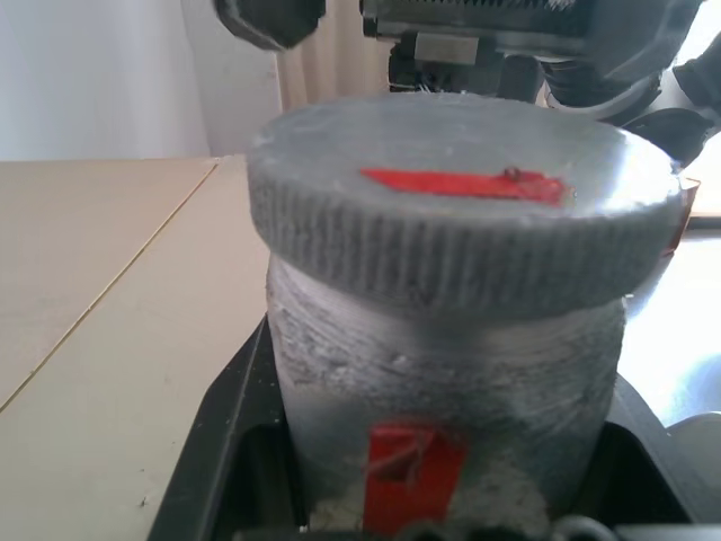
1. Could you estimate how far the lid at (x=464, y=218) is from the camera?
It's about 4.7 cm away.
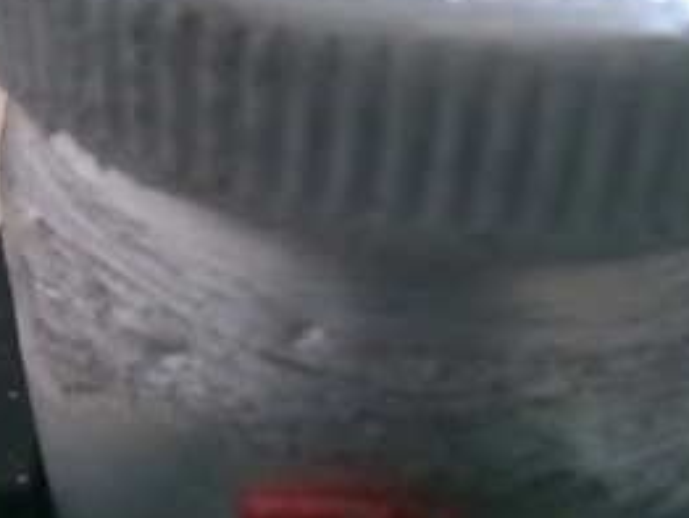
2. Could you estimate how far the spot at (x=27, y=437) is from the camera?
It's about 6.3 cm away.
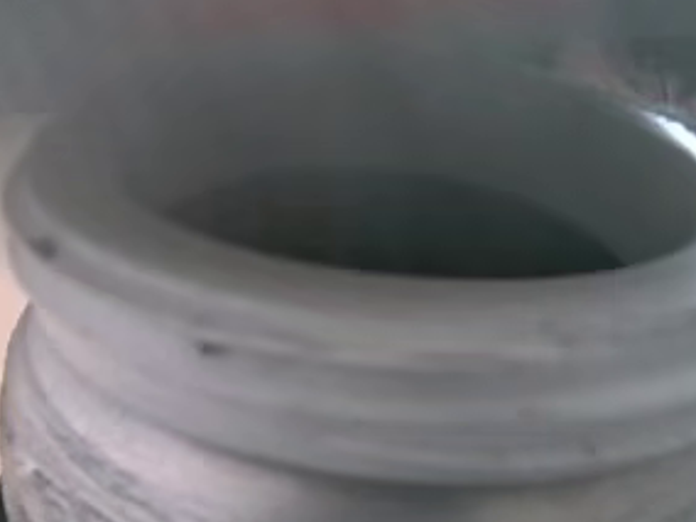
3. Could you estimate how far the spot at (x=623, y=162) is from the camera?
It's about 6.4 cm away.
